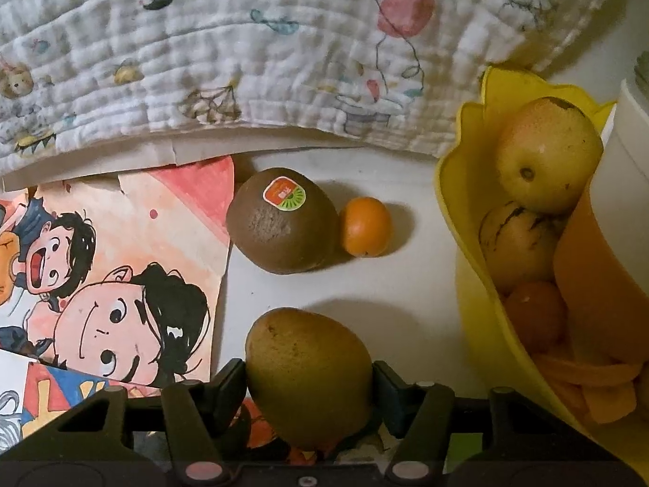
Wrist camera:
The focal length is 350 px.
farther from viewpoint the yellow bowl vs the small orange kumquat = the small orange kumquat
the yellow-brown pear distance to camera = 0.12 m
the small orange kumquat width, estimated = 0.03 m
farther one between the quilted patterned cloth and the brown kiwi = the brown kiwi
